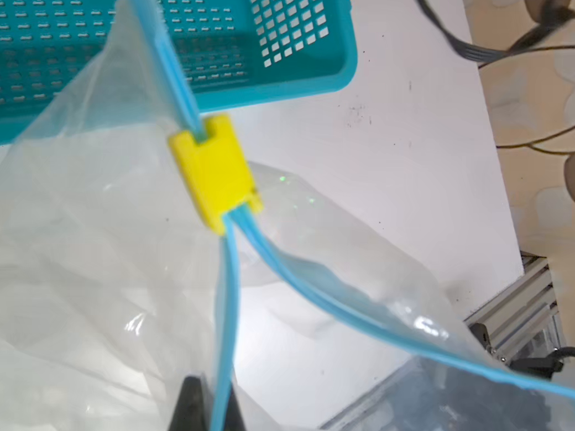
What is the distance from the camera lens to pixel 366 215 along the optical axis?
485 mm

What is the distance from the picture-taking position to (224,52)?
0.36 meters

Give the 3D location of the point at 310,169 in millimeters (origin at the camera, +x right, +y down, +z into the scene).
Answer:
(22, -50, 434)

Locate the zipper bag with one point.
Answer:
(81, 292)

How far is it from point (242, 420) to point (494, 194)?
0.66 meters

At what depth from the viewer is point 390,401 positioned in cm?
49.9

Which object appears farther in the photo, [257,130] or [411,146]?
[411,146]

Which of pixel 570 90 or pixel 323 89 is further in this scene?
pixel 570 90

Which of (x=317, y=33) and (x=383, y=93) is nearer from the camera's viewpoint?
(x=317, y=33)

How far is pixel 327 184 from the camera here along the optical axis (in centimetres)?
44.7

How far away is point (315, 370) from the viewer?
1.415 feet

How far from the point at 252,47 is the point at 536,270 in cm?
60.2

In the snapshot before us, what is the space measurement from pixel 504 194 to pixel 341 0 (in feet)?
1.55

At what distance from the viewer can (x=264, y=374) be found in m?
0.39

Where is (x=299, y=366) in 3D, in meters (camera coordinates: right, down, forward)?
(0.008, 0.149, 0.418)

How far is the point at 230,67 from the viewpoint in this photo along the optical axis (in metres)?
0.37

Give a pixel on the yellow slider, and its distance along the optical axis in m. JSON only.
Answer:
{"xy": [215, 171], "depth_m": 0.084}

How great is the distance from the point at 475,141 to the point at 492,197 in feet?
0.28

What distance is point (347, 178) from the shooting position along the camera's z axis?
0.47 metres
